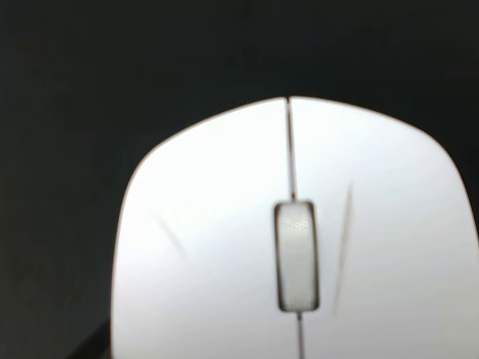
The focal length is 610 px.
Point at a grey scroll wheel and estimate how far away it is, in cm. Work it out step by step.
Location: (295, 217)
Endpoints: (295, 202), (298, 311)
Size in pixels = sqrt((298 - 295)^2 + (311 - 202)^2) = 109 px
Real size: about 1.8 cm
Distance = focal length * real size / size in pixels = 610 * 1.8 / 109 = 10.1 cm
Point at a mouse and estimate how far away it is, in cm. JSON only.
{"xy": [299, 285], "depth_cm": 10.1}
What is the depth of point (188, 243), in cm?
10.2
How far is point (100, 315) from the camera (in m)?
0.15
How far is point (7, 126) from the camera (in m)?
0.15
